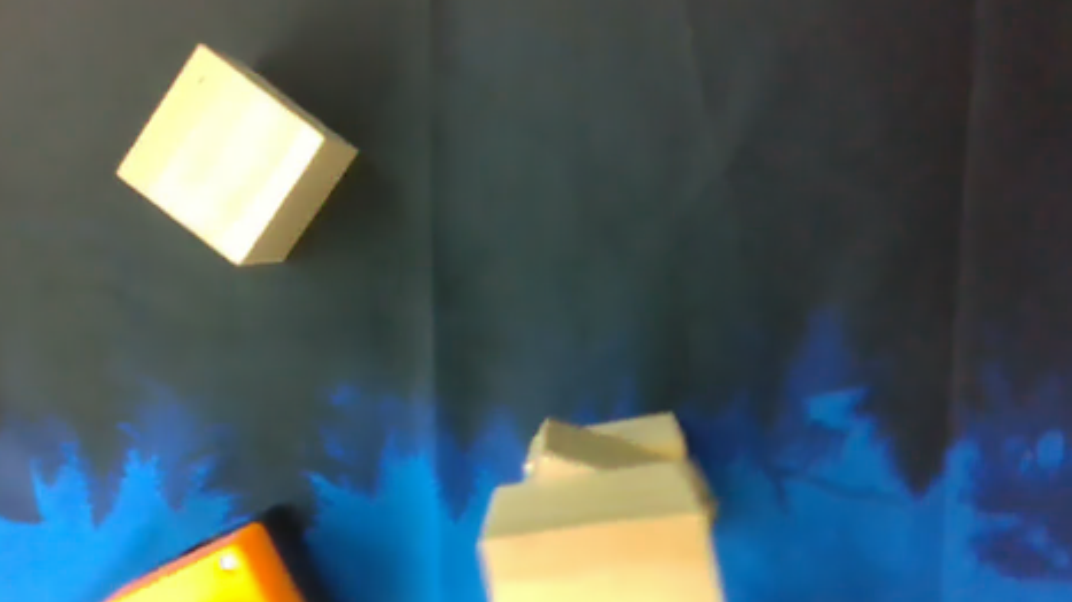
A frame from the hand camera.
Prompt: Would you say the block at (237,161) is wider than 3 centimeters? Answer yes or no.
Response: Yes

